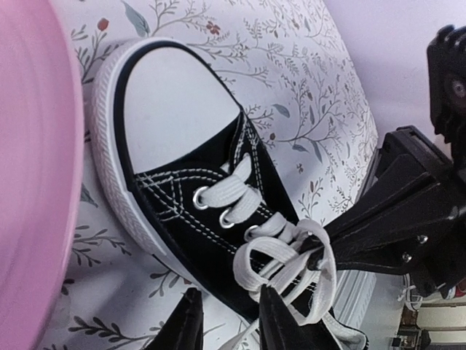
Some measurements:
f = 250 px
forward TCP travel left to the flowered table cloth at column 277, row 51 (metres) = 0.20
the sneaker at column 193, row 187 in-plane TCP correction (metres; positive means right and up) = -0.01, +0.04
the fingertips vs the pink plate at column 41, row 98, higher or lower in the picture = lower
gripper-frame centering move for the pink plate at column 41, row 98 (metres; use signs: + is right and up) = -0.08, +0.08
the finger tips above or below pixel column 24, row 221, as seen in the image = below
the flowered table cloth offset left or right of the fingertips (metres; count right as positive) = +0.05
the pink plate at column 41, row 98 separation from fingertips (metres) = 0.11
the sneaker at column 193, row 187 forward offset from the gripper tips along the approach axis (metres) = 0.02
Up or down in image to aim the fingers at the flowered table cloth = up
